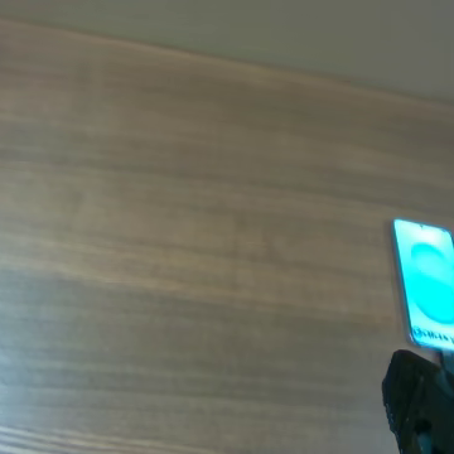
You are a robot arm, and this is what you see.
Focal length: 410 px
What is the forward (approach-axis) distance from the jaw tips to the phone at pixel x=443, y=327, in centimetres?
about 23.6 cm
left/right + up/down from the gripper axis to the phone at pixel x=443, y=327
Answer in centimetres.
right: 24.2 cm, down: 18.3 cm
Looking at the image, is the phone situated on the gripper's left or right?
right
